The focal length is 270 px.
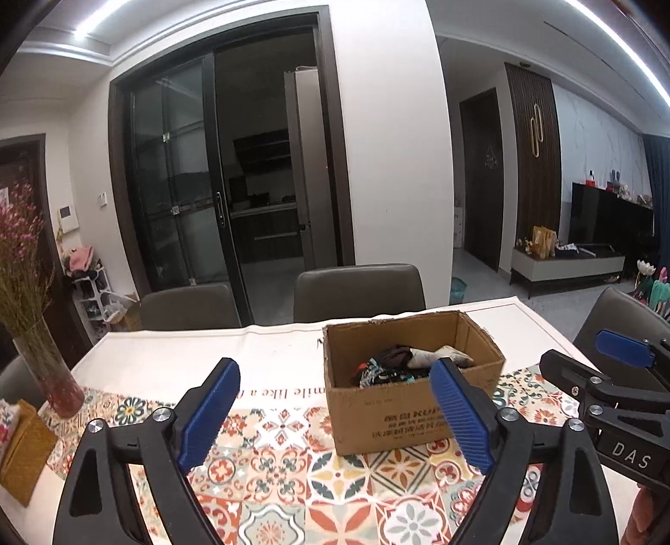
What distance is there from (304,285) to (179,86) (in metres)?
1.609

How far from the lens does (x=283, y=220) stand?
3.363 meters

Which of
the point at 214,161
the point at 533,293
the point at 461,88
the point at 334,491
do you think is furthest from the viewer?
the point at 461,88

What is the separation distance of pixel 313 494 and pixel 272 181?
3.673m

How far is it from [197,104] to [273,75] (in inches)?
68.90

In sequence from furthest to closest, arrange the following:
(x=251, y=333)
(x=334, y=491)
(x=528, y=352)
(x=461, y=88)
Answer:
(x=461, y=88) > (x=251, y=333) > (x=528, y=352) > (x=334, y=491)

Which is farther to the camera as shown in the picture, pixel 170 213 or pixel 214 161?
pixel 170 213

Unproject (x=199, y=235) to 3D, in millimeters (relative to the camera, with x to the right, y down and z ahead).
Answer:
(-875, -252, 1551)

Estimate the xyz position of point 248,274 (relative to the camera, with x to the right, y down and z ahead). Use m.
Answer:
(-1.089, 0.017, 3.215)

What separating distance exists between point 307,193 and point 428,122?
838mm

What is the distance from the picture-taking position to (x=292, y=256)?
3.527 metres

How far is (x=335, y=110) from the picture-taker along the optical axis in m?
1.202

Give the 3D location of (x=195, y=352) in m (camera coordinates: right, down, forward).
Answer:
(-0.367, 0.205, 0.606)

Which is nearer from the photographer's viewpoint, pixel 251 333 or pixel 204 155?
pixel 251 333

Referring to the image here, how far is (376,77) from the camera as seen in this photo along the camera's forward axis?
112.9 centimetres

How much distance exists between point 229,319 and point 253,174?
3.196m

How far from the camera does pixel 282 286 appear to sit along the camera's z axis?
2798 mm

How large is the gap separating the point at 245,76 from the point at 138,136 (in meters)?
1.716

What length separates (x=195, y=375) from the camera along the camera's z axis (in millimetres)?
520

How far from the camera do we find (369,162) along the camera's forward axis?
1.303 metres

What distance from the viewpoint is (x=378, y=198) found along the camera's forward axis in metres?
1.369

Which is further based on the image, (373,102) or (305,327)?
(373,102)

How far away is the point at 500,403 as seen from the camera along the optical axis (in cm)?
36.3
